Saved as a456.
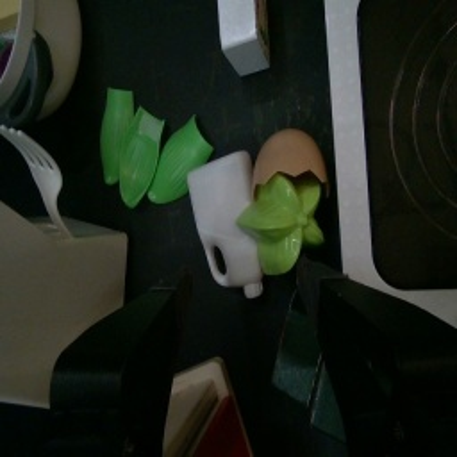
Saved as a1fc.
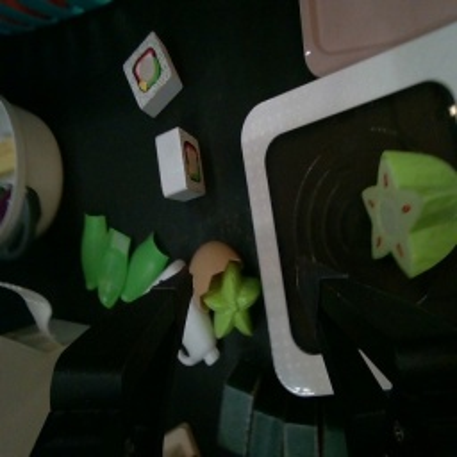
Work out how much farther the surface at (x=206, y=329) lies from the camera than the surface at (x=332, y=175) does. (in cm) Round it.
Approx. 4 cm
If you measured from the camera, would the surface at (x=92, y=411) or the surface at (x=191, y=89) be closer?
The surface at (x=92, y=411)
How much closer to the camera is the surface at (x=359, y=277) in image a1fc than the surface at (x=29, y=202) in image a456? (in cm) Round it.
7 cm
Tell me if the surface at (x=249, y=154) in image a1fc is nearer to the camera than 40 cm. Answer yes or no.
Yes
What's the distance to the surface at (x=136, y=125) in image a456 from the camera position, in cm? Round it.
Approx. 20 cm
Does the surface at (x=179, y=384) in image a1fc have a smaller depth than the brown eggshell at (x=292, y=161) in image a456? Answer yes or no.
No
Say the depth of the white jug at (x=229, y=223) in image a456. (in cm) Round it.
Approx. 17 cm
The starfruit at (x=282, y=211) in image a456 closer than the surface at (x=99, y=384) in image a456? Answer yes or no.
No
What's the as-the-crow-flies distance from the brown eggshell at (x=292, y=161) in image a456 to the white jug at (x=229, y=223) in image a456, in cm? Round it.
Approx. 5 cm
